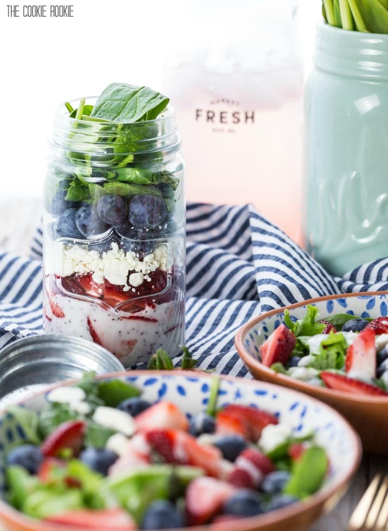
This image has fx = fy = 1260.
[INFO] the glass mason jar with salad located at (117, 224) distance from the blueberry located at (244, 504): 235 millimetres
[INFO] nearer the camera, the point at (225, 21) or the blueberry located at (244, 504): the blueberry located at (244, 504)
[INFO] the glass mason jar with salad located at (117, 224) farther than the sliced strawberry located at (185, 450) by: 147 millimetres
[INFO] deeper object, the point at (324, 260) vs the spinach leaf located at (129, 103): the point at (324, 260)
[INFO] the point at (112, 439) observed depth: 617 millimetres
